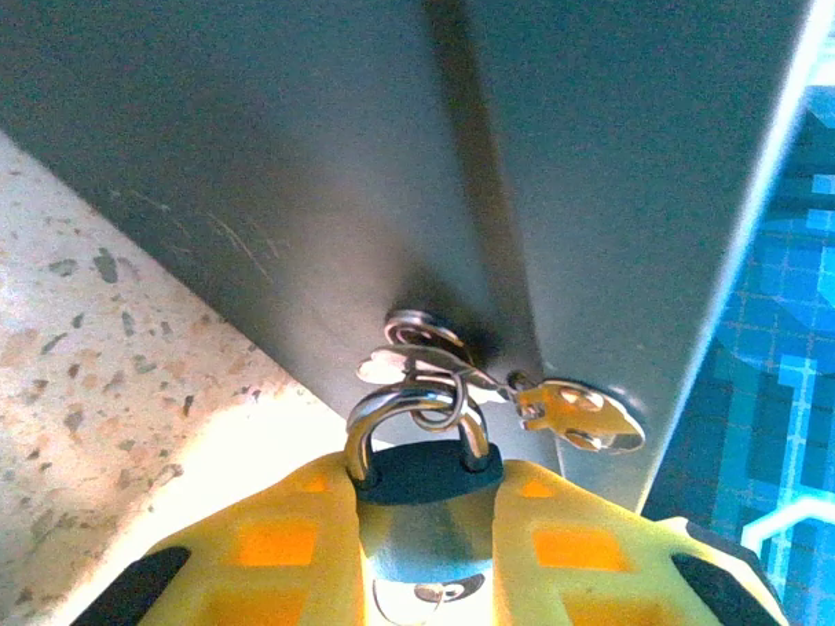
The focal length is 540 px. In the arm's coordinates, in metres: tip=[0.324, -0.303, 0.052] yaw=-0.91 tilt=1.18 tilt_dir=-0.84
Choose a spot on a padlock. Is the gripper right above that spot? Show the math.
Padlock: at (421, 478)
Going straight down, the gripper lands at: (245, 434)
Gap right in the image ≈ -0.005 m (measured in the arm's xy plane; from this camera angle, the point appears right of the landing spot)
Gap up in the image ≈ 0.008 m (measured in the arm's xy plane; from this camera angle, the point appears below the landing spot)
Image right, in the arm's axes = (cos(yaw), sin(yaw)) = (cos(-0.91), sin(-0.91)) = (0.614, -0.790)
Image up, in the arm's axes = (-sin(yaw), cos(yaw)) = (0.790, 0.614)
Move = gap right · image right + gap up · image up = -0.005 · (0.614, -0.790) + 0.008 · (0.790, 0.614) = (0.003, 0.009) m
Goal = tip + move = (0.324, -0.303) + (0.003, 0.009) = (0.327, -0.294) m
Length of the move = √(0.003² + 0.009²) = 0.009 m
Lined up (within 0.02 m)? 0.009 < 0.02, so yes
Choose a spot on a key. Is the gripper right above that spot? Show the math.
Key: at (581, 417)
Going straight down, the gripper lands at: (245, 434)
Gap right in the image ≈ 0.003 m
Gap up in the image ≈ 0.019 m
Image right, in the arm's axes = (cos(yaw), sin(yaw)) = (cos(-0.91), sin(-0.91)) = (0.614, -0.790)
Image up, in the arm's axes = (-sin(yaw), cos(yaw)) = (0.790, 0.614)
Move = gap right · image right + gap up · image up = 0.003 · (0.614, -0.790) + 0.019 · (0.790, 0.614) = (0.017, 0.009) m
Goal = tip + move = (0.324, -0.303) + (0.017, 0.009) = (0.341, -0.294) m
Length of the move = √(0.017² + 0.009²) = 0.019 m
Lined up (within 0.02 m)? 0.019 < 0.02, so yes
